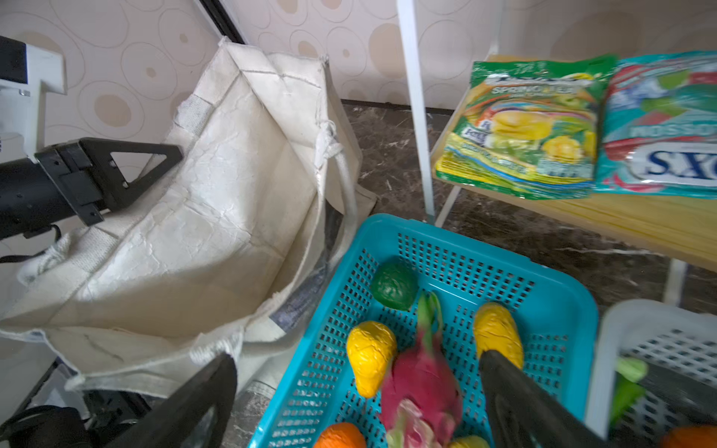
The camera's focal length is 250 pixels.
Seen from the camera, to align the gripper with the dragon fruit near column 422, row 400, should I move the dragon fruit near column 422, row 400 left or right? left
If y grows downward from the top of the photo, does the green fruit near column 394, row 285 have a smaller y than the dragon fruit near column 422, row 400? yes
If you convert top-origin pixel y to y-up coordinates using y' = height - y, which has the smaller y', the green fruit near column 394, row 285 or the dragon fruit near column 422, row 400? the dragon fruit
